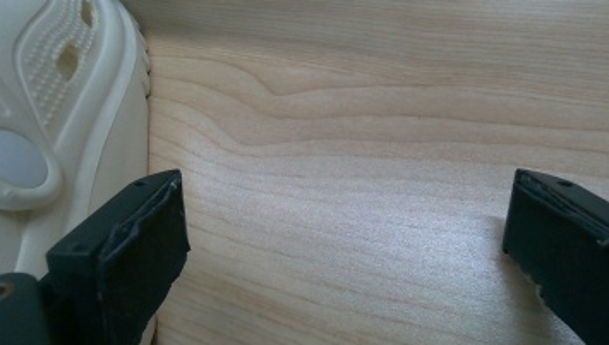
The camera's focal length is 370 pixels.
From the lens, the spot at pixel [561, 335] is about 9.2 cm away.
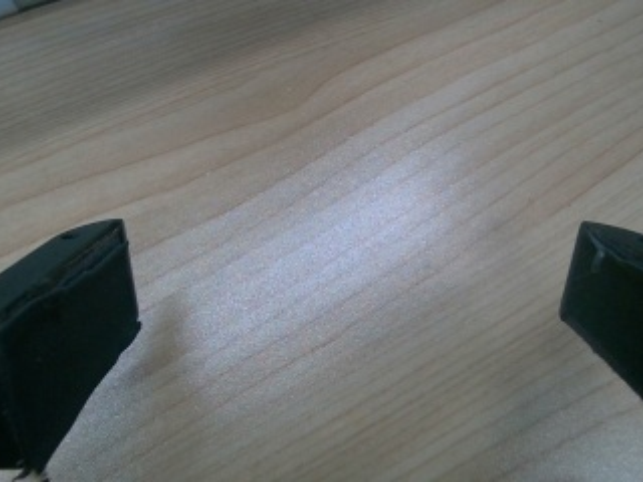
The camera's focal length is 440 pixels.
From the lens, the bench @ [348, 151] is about 13.2 cm away.
